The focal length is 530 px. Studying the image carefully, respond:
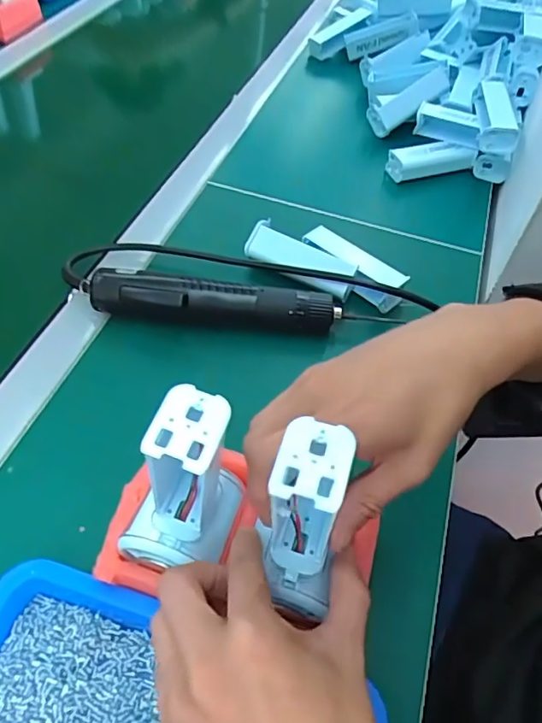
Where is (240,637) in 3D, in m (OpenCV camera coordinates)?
(-0.011, 0.105, 0.200)

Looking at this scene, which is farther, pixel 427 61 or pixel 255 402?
pixel 427 61

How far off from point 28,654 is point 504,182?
63.8cm

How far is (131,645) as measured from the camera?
0.955 feet

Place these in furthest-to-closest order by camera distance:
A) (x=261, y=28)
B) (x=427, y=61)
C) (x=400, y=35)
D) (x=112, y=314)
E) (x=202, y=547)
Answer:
(x=261, y=28) → (x=400, y=35) → (x=427, y=61) → (x=112, y=314) → (x=202, y=547)

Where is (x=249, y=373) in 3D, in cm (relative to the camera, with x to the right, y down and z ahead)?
(-1.9, 1.1, 46.1)

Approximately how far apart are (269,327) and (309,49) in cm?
57.3

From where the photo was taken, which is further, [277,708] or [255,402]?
[255,402]

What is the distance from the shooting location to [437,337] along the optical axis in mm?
257

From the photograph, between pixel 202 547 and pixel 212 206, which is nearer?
pixel 202 547

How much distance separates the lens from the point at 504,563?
0.431m

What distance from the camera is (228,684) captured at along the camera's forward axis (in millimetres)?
194

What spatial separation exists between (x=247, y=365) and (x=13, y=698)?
276 millimetres

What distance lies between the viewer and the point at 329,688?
0.657 ft

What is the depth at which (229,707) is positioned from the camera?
0.631 ft

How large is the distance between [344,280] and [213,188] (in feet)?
0.715

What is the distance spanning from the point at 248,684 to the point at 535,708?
0.213 metres

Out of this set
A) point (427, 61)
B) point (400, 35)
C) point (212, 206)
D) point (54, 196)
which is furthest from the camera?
point (54, 196)

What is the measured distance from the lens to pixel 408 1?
0.765 metres

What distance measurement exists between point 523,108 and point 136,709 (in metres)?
0.689

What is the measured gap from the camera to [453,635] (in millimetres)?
408

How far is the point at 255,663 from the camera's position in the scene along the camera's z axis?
0.640 feet

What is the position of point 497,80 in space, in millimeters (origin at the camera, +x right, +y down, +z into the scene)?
(254, -316, 594)
